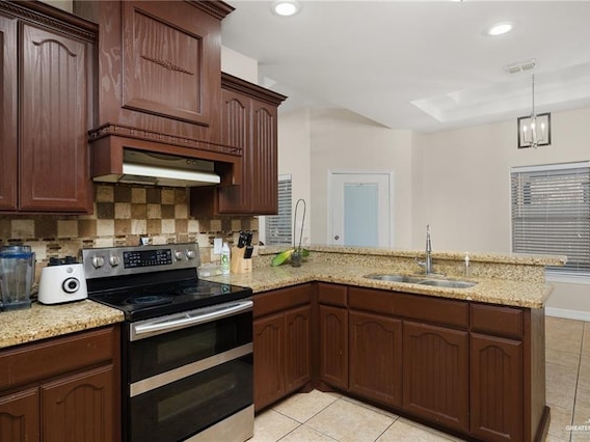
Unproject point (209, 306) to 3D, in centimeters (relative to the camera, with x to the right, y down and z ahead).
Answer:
(-44, 44, 181)

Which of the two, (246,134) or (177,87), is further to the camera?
(246,134)

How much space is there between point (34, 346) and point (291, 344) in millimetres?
1506

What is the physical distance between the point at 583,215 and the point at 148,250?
500cm

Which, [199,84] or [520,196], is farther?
[520,196]

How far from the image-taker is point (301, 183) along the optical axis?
5614mm

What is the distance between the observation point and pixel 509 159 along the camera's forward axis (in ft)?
15.9

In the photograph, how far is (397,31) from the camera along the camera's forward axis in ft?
8.53

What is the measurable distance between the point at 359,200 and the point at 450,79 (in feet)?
7.54

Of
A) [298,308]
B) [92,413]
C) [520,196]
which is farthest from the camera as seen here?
[520,196]

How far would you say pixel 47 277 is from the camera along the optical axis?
5.36 ft

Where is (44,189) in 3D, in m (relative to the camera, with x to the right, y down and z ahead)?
(-1.18, -0.15, 1.66)

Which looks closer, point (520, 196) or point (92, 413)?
point (92, 413)

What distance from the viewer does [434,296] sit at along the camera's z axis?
6.71ft

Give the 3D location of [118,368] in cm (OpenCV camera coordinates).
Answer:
(-77, 64, 153)

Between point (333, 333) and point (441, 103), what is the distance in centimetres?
379

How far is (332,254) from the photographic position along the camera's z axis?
3.25 meters

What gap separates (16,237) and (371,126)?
15.5 feet

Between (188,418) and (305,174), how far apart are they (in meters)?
4.26

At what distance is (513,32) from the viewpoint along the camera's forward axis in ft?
8.70

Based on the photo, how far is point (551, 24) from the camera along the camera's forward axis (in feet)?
8.34

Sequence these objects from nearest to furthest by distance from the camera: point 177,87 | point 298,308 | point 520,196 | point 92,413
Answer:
1. point 92,413
2. point 177,87
3. point 298,308
4. point 520,196

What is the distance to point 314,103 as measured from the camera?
17.5 ft
